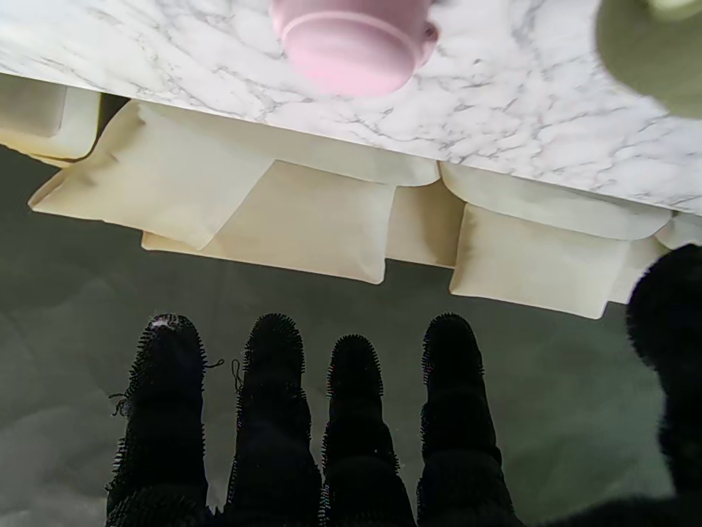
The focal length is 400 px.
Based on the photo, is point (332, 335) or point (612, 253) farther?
point (612, 253)

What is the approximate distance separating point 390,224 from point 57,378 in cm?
47.7

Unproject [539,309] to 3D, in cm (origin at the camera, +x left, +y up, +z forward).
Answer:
(-33.1, -8.1, 69.6)

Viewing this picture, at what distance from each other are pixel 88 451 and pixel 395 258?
481 mm

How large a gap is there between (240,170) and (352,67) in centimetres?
38.3

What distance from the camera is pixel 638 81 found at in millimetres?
137

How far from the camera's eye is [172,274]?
0.519 meters

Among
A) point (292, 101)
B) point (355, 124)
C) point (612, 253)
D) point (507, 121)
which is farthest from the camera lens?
point (612, 253)

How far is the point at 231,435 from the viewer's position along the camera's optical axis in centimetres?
54.4

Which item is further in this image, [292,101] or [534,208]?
[534,208]

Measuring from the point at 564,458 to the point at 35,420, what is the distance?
0.826 m

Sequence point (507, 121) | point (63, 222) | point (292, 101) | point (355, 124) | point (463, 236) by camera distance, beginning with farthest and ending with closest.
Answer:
point (463, 236)
point (63, 222)
point (355, 124)
point (292, 101)
point (507, 121)

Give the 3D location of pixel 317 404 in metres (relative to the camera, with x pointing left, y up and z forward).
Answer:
(0.048, -0.204, 0.577)

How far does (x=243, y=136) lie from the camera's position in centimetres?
51.5

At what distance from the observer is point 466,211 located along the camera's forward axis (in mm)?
642

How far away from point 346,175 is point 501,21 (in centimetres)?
38.2

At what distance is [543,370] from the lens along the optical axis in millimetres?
703

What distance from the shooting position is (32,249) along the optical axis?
1.502 feet

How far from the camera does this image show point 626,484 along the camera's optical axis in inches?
29.73

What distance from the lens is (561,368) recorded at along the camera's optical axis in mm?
712

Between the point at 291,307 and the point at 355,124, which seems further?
the point at 291,307

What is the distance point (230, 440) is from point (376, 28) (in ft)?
1.774

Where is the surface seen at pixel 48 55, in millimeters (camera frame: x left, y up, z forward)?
(253, 174, 336)
